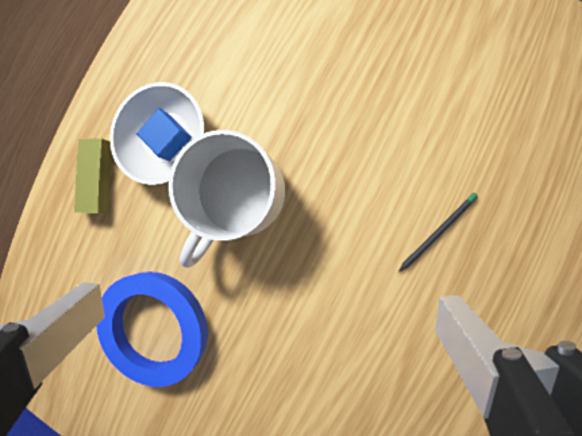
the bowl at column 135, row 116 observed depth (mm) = 388
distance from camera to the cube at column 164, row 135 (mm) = 359
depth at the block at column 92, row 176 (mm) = 384
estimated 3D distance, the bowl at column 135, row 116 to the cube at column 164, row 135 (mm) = 57
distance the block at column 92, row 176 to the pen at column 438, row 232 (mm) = 342
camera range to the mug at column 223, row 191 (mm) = 390
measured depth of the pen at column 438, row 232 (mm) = 370
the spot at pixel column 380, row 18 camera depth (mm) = 380
